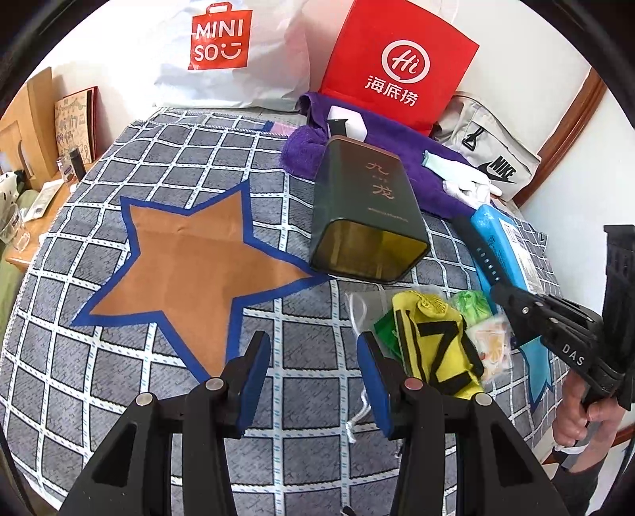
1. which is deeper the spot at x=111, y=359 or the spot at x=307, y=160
The spot at x=307, y=160
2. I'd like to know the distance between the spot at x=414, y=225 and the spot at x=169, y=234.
18.8 cm
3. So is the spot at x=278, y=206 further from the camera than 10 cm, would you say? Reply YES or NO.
YES
